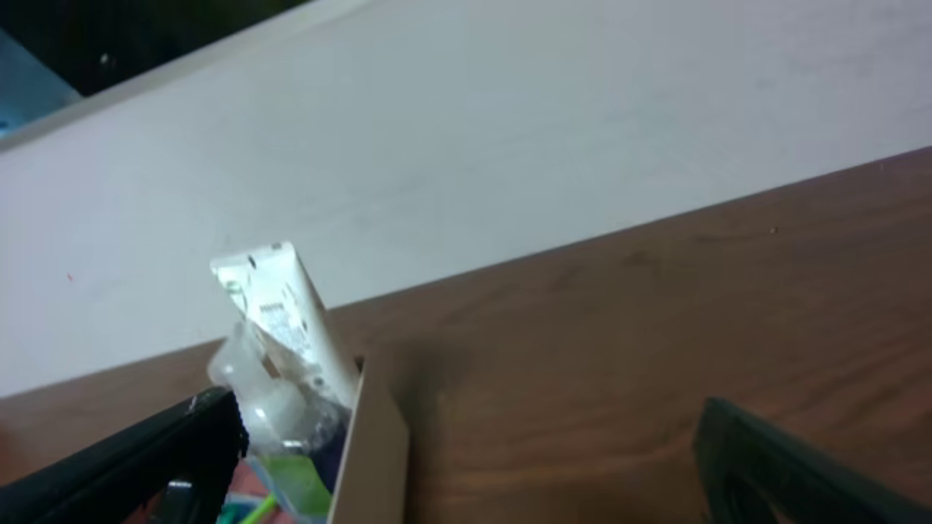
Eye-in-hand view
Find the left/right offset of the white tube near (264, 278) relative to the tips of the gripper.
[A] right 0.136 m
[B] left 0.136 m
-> B
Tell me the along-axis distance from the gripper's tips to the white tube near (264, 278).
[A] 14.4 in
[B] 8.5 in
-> B
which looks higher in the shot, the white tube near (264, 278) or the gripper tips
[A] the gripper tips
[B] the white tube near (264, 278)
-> B
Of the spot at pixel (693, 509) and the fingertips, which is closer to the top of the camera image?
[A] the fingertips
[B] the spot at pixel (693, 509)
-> A
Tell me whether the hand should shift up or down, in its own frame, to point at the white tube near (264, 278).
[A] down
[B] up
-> A
